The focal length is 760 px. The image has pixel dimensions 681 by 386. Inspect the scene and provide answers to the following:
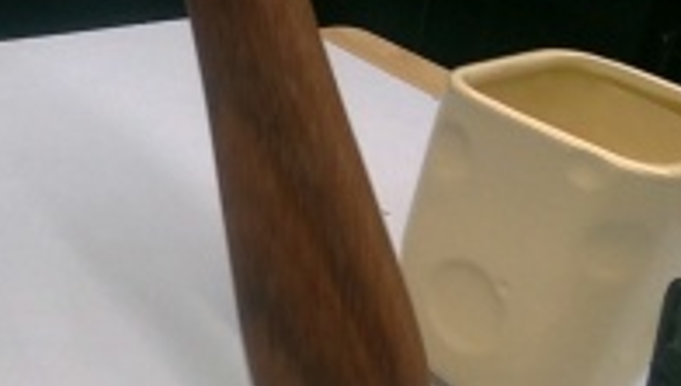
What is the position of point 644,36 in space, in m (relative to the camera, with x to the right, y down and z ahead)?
(0.608, -0.315, 1.698)

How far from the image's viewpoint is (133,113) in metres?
0.446

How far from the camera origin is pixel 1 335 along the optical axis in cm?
26.4

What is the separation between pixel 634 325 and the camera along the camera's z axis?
25.8 centimetres

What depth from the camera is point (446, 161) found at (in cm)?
25.9

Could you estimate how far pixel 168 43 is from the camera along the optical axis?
0.557 m

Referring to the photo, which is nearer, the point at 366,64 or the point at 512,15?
the point at 366,64

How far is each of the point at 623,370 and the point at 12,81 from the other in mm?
375

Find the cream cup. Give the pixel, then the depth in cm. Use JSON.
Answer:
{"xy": [575, 238], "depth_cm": 23.1}

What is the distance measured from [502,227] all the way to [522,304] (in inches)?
0.99

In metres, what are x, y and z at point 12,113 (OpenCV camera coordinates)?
(-0.190, -0.047, 0.419)

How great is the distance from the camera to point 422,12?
1.478m

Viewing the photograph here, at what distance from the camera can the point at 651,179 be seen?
21.9cm

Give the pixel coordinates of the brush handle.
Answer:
(297,217)

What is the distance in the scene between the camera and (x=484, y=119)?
0.801ft

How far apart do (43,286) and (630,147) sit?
0.231m

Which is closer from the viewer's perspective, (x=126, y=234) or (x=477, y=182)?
(x=477, y=182)

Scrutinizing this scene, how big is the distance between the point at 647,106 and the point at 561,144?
7.8cm

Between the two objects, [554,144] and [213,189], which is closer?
[554,144]
